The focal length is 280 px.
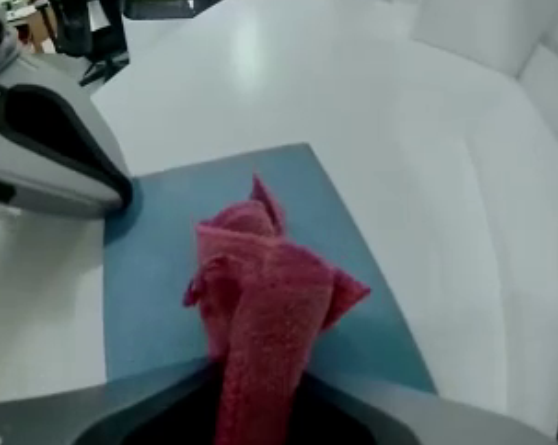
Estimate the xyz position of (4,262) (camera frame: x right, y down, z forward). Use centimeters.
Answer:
(-17.9, 2.6, 13.3)

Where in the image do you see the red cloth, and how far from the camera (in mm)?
[262, 295], 89 mm

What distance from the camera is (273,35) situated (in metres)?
0.346

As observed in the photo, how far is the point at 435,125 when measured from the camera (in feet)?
0.838

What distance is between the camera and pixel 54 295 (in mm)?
127

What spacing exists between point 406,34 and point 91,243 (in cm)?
56.2

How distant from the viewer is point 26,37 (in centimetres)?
193.5

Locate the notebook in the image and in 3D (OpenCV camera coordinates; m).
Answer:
(352, 247), at (0.043, 0.014, 0.158)

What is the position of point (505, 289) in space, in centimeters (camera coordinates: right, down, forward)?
(15.3, 4.5, 15.8)

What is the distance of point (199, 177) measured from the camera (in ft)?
0.585

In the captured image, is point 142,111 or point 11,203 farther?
point 142,111

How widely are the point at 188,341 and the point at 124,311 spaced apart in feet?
0.123

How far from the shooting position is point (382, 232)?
17.5 cm

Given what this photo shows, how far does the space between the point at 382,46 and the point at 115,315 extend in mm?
458

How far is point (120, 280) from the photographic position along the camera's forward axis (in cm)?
13.4

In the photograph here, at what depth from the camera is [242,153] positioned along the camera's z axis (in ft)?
0.636

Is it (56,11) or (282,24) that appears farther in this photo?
(56,11)

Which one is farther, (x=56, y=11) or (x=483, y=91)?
(x=56, y=11)

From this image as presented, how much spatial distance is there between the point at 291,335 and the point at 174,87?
26.1 centimetres
